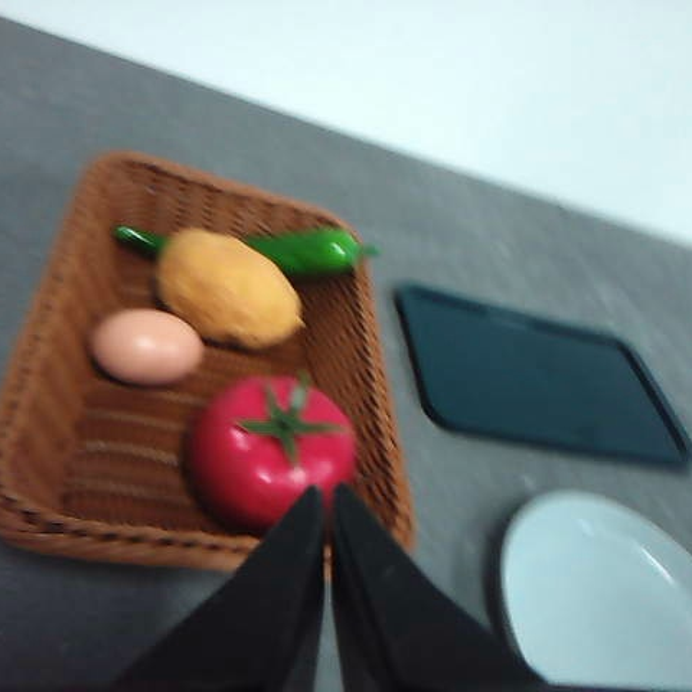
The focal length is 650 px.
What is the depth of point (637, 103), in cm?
78.5
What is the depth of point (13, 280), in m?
0.41
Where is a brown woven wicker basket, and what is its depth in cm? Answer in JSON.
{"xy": [22, 483], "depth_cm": 27.0}
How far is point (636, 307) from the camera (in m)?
0.75
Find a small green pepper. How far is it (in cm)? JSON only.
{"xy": [306, 253], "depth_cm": 44.8}
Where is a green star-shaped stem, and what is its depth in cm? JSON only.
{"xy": [280, 427], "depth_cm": 31.0}
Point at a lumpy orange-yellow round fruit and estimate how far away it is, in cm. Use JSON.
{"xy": [228, 286], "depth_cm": 38.8}
